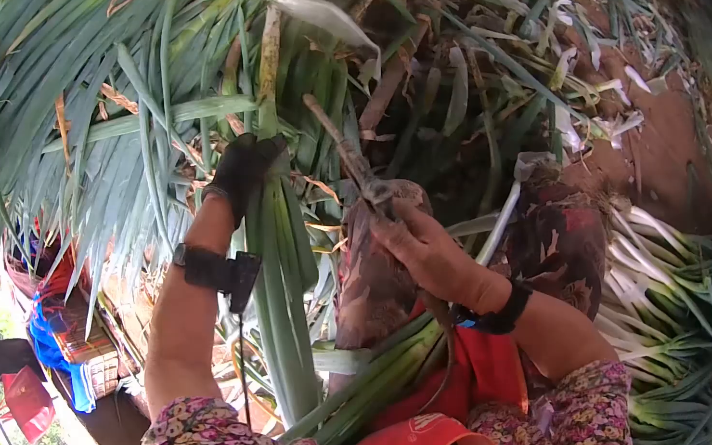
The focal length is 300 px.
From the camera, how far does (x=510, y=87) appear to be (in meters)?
0.568

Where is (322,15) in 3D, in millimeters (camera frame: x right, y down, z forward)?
(-48, -353, 410)

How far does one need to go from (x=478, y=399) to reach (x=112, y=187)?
25.24 inches

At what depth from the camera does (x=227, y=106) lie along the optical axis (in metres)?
0.361

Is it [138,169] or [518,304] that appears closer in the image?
[518,304]

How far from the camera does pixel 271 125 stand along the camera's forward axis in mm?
364

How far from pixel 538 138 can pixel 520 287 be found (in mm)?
544

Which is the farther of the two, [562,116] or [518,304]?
[562,116]

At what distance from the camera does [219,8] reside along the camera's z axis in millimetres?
374

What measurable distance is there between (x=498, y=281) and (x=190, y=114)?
0.450 m

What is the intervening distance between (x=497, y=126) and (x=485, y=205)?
0.623ft

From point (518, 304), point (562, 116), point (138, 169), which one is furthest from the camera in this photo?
point (562, 116)

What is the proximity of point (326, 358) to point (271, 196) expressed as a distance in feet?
0.685

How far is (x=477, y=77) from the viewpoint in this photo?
0.600 meters

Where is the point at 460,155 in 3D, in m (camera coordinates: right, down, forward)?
(0.249, -0.158, 0.658)

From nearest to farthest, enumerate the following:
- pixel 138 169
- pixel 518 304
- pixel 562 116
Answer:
pixel 518 304 < pixel 138 169 < pixel 562 116

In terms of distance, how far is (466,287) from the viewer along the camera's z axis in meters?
0.252

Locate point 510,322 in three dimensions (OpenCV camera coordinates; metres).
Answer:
(0.152, 0.094, 0.248)

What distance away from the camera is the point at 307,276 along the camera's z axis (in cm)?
35.3

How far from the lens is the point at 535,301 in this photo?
0.240 metres

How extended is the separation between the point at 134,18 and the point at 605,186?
109.2 centimetres

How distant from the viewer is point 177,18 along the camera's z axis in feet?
1.163
